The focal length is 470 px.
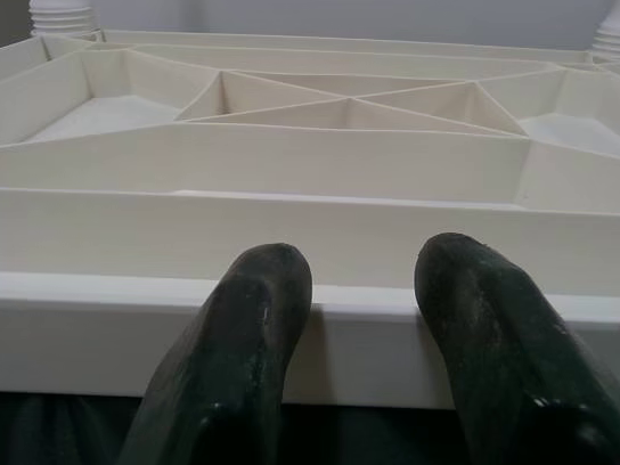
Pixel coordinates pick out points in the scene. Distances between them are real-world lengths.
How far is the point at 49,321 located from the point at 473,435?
11.3 cm

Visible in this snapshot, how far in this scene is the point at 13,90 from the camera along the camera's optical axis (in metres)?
0.292

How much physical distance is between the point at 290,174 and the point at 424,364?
0.451 ft

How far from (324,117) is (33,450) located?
203 mm

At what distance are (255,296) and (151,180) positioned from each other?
0.172m

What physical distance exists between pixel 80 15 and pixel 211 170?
264 millimetres

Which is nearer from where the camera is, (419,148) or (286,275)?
(286,275)

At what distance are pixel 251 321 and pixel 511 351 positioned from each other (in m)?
0.035

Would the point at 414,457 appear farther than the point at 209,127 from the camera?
No

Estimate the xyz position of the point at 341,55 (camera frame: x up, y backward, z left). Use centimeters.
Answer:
(14.2, -36.8, -2.6)

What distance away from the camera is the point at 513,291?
6.8cm

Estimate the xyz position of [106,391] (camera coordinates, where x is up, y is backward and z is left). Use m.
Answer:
(-0.047, -0.140, 0.060)

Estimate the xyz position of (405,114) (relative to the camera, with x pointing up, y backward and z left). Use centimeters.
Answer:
(6.5, -25.2, -5.2)

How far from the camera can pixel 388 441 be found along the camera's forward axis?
0.120 metres

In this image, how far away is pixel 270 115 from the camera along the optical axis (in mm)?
248

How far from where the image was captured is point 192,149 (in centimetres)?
22.7

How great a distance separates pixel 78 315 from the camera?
12.7 cm

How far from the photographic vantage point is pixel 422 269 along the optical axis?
9.7cm

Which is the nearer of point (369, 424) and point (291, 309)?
point (291, 309)

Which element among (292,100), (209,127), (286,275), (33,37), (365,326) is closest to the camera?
(286,275)

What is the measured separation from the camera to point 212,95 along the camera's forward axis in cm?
29.3

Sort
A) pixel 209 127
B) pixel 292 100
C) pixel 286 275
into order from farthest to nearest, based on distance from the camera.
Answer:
1. pixel 292 100
2. pixel 209 127
3. pixel 286 275

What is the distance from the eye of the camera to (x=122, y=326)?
0.128 meters
